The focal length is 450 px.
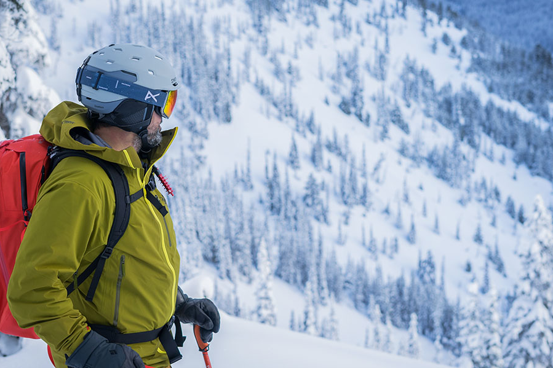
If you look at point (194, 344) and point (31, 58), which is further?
point (31, 58)

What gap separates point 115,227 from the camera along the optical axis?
6.94ft

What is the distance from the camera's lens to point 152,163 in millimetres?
2459

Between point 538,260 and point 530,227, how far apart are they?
1425mm

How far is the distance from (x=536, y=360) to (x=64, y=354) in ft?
73.6

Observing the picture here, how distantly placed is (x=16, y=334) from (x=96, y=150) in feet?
3.58

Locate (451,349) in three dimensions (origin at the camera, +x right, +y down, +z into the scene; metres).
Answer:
(30.06, 28.75, 81.76)

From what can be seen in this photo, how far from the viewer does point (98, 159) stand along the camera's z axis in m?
2.12

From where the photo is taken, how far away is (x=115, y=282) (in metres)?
2.18

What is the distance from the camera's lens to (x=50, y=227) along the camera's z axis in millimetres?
1842

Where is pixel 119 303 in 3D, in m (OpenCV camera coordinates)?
(-0.78, 0.59, 2.20)

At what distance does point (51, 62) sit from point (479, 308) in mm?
27610

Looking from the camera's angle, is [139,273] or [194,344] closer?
[139,273]

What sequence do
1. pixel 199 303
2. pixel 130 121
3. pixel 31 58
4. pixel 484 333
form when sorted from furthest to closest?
pixel 484 333, pixel 31 58, pixel 199 303, pixel 130 121

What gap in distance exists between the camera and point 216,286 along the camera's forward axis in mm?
62761

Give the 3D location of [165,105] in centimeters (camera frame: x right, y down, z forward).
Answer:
(-64, -45, 257)

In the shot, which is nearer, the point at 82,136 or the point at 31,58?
the point at 82,136

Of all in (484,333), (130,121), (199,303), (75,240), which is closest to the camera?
(75,240)

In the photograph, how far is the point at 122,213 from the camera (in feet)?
6.97

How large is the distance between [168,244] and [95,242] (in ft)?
1.52

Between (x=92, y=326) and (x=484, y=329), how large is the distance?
1105 inches

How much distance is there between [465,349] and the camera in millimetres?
27095

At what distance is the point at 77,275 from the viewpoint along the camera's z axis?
7.02 ft
